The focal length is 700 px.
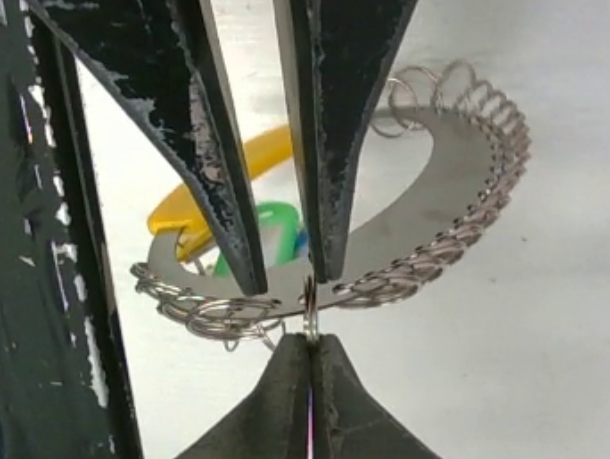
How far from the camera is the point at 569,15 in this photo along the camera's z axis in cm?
24.3

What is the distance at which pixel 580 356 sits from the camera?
288mm

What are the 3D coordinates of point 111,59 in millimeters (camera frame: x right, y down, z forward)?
(-23, -20, 84)

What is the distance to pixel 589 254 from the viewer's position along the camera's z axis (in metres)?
0.272

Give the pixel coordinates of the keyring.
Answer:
(462, 191)

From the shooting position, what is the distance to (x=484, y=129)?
0.251 meters

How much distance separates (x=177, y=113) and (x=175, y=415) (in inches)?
10.03

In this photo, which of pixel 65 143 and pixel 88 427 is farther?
pixel 88 427

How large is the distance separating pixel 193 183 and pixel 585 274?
0.704 ft

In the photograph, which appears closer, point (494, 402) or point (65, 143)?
point (65, 143)

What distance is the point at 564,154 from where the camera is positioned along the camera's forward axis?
0.260 metres

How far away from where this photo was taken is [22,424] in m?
0.329

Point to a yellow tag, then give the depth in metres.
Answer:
(270, 152), 0.258 metres

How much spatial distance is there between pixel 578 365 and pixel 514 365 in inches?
1.06

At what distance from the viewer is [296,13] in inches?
3.44

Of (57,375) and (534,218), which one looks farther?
(57,375)

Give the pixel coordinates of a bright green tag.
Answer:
(270,233)

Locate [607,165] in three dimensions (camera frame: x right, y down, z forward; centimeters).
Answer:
(11.3, -2.4, 25.9)

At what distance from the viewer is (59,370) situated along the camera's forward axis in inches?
12.46

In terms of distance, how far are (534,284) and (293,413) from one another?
0.677ft
